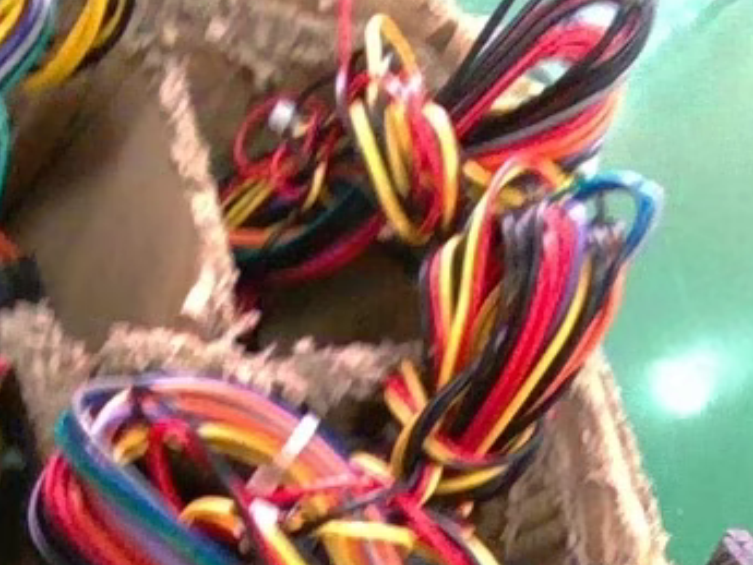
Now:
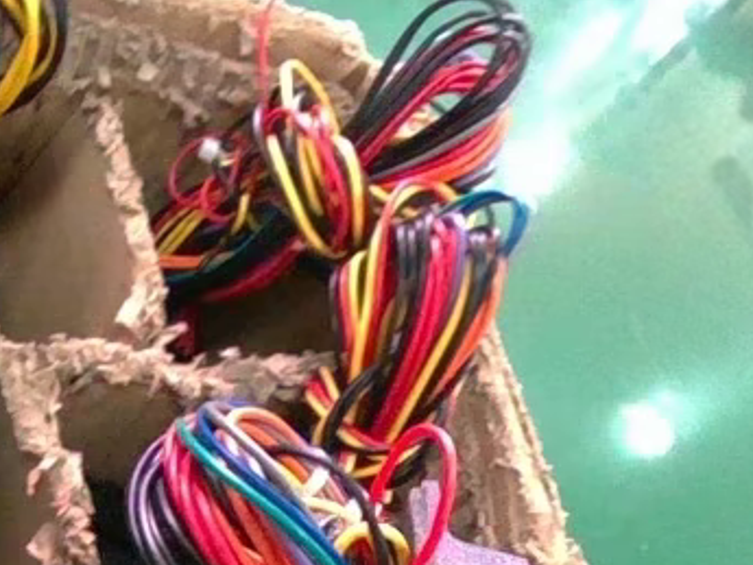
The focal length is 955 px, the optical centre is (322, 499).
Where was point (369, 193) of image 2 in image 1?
[464, 172]
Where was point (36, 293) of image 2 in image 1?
[91, 269]
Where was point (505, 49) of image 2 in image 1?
[625, 11]
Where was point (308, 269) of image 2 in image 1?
[384, 249]
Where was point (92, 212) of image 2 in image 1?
[154, 185]
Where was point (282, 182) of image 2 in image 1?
[367, 157]
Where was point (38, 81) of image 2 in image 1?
[103, 45]
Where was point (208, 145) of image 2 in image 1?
[280, 110]
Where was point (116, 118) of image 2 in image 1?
[181, 80]
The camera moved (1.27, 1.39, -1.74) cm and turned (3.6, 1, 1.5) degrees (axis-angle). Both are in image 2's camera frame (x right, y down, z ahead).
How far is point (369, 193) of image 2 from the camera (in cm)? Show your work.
In image 1: (464, 172)
Lens distortion: small
Without the rotation = (464, 172) rotated by (-3.6, -1, -1.5) degrees = (437, 235)
Shift in x = 437 − 369 = 68 px
Pixels from centre = 437 − 322 = 115 px
Depth = (focal length × move right − pixels from centre × move ahead) / shift = (955 × 1.27 − 115 × (-1.74)) / 68 = (1212.85 − (-200.1)) / 68 = 1412.95 / 68 = 20.8 cm
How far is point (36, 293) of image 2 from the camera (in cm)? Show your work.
In image 1: (91, 269)
Lens distortion: small
Without the rotation = (91, 269) rotated by (-3.6, -1, -1.5) degrees = (71, 337)
Shift in y = 337 − 293 = 44 px
Pixels from centre = 337 − 499 = -162 px
Depth = (focal length × move down − pixels from centre × move ahead) / shift = (955 × 1.39 − (-162) × (-1.74)) / 44 = (1327.45 − 281.88) / 44 = 1045.57 / 44 = 23.8 cm
